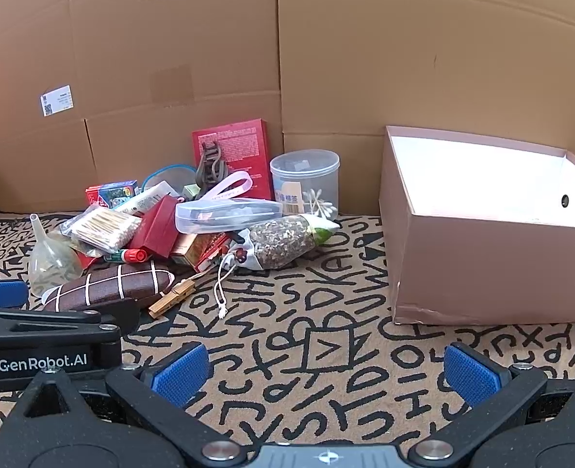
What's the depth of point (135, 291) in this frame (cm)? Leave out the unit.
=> 35.5
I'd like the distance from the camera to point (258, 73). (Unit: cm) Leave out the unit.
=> 47.5
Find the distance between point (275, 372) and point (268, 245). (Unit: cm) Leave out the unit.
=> 15.3
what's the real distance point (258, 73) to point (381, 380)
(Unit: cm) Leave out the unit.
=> 41.7
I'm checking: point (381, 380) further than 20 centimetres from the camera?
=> Yes
